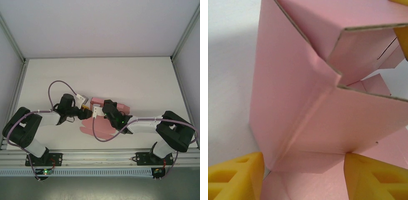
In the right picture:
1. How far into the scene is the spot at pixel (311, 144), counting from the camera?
Roughly 78 mm
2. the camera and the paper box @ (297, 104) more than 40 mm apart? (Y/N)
Y
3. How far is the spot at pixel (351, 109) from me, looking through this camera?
Roughly 58 mm
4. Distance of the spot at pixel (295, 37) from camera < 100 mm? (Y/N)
Y
